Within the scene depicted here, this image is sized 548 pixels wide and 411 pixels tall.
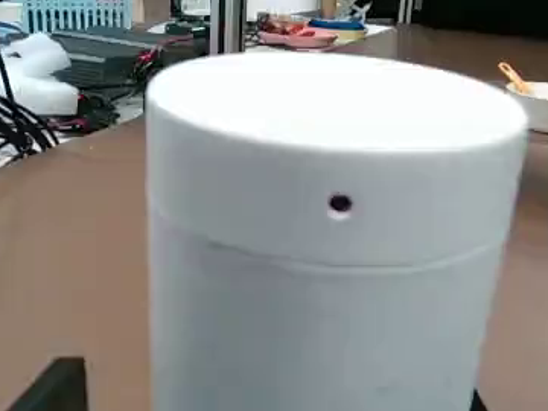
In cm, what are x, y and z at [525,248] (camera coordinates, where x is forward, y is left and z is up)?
(44.1, -19.0, -3.3)

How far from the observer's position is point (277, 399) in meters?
0.083

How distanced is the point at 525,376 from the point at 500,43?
144.5 cm

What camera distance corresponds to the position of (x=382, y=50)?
4.308 ft

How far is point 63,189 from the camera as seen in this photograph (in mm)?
507

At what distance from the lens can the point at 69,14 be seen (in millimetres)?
1192

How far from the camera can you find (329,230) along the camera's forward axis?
71mm

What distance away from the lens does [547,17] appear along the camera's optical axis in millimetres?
1680

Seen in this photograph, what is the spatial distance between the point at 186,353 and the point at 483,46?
5.111 ft

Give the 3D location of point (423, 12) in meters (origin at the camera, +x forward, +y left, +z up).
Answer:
(1.839, -0.479, 0.615)

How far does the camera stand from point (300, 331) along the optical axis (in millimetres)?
77

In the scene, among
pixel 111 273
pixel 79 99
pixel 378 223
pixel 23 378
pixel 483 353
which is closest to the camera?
pixel 378 223

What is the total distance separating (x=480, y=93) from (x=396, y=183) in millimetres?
35

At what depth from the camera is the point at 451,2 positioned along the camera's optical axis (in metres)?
1.792

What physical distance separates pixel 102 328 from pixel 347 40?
49.03 inches

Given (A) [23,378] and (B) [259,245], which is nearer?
(B) [259,245]

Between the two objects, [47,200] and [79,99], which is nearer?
[47,200]

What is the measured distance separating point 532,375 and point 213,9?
2.192 ft

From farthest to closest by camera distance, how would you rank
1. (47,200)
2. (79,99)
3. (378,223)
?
(79,99) > (47,200) > (378,223)

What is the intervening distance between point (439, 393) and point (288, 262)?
1.33 inches

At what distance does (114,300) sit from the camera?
0.356 metres

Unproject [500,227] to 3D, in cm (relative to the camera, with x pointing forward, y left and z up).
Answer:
(8.2, -3.2, -0.3)
